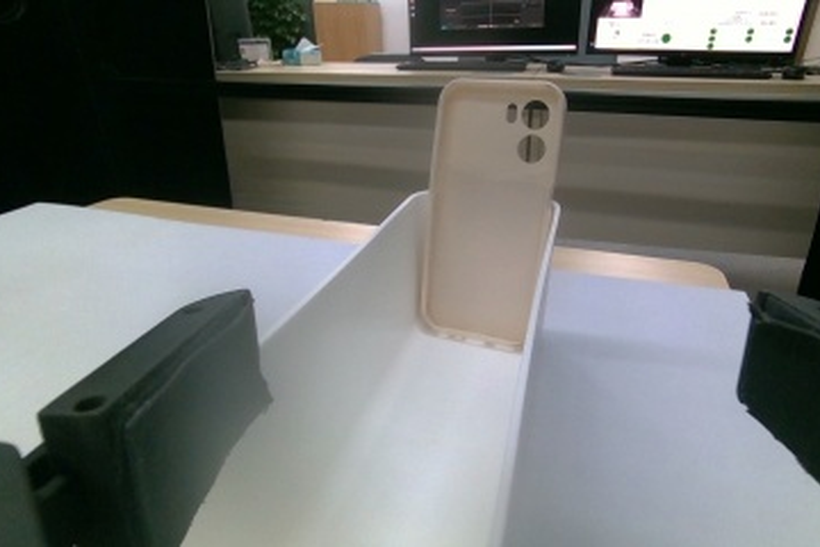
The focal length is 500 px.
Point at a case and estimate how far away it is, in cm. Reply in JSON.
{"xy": [488, 215], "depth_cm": 32.7}
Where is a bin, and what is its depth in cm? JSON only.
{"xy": [358, 377], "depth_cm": 25.8}
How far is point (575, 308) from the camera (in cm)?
38.2
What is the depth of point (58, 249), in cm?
48.6
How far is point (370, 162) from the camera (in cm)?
164.4
